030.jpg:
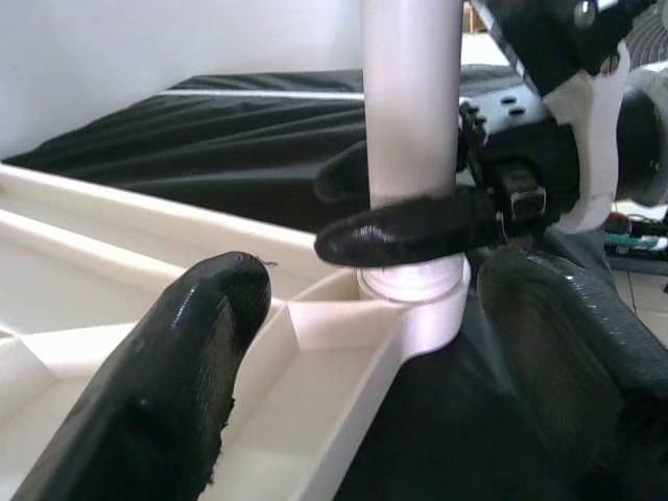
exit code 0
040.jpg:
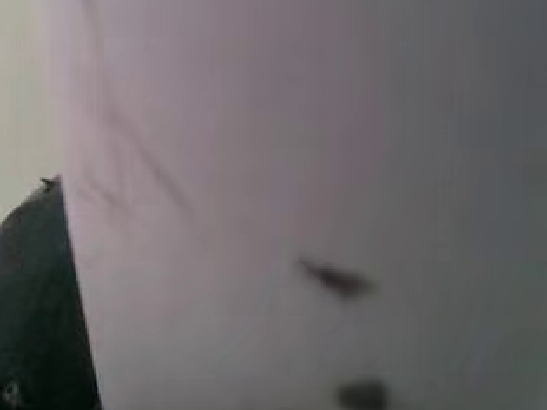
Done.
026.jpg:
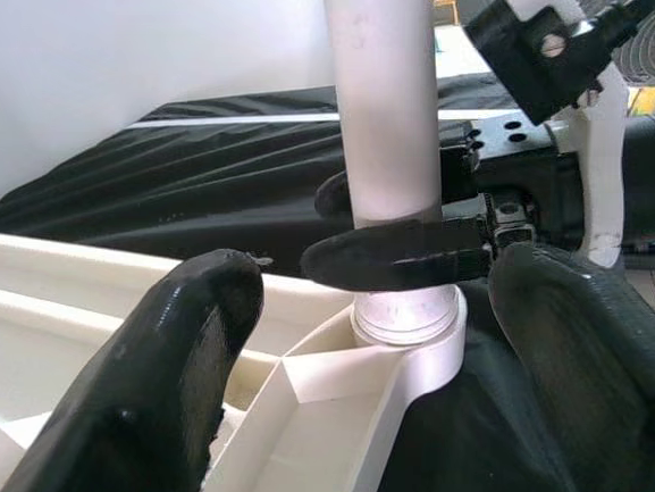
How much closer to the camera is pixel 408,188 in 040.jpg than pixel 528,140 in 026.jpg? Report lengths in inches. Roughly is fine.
4 in
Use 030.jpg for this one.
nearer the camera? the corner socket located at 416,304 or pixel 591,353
pixel 591,353
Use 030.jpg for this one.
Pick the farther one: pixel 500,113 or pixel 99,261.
pixel 99,261
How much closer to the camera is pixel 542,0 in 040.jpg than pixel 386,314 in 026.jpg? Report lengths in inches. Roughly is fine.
6 in
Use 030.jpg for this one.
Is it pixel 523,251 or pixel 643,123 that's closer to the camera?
pixel 523,251
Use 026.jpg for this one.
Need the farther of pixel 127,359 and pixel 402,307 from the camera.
pixel 402,307
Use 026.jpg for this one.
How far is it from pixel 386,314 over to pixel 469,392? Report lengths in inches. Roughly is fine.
3 in
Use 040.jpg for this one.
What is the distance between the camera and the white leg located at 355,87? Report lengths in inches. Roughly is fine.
2 in
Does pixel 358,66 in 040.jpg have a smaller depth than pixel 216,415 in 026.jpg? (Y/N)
Y
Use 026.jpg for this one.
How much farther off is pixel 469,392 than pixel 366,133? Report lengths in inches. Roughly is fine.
3 in
